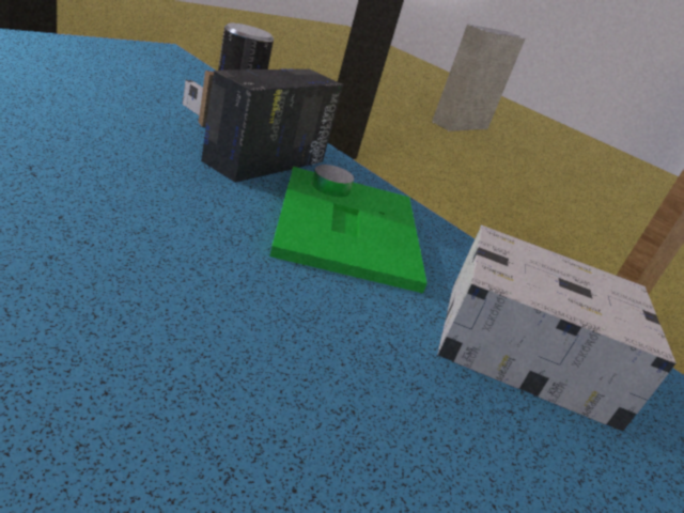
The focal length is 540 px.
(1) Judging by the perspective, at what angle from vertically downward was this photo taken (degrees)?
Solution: About 60°
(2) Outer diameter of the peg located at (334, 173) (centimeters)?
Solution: About 4.7 centimeters
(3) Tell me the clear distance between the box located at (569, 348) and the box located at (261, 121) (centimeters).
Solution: About 26.4 centimeters
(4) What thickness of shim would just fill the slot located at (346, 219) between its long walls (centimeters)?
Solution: About 3.0 centimeters
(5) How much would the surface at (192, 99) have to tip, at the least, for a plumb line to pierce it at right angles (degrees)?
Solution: About 90°
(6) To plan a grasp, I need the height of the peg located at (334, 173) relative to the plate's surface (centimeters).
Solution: About 1.8 centimeters
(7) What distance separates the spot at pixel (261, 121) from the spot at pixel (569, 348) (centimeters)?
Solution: About 38.9 centimeters
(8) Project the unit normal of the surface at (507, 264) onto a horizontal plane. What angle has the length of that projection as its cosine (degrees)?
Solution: About 90°
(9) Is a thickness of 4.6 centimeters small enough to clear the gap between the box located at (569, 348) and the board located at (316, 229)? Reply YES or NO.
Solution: NO
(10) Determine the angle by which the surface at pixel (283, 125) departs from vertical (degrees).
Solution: About 0°
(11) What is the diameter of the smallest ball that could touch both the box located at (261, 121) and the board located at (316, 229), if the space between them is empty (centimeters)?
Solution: About 1.1 centimeters
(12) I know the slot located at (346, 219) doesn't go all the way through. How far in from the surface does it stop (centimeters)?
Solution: About 0.7 centimeters
